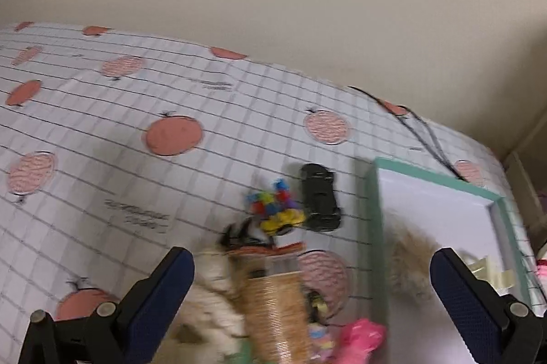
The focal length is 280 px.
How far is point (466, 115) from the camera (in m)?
0.507
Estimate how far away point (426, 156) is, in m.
0.406
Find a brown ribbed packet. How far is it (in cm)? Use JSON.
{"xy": [275, 313], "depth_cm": 15.7}
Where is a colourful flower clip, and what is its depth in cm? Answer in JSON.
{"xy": [278, 208], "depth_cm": 22.7}
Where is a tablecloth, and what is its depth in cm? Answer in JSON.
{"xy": [84, 130], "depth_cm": 24.3}
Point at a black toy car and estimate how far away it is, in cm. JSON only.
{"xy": [320, 199], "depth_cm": 25.8}
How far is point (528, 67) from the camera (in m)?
0.404
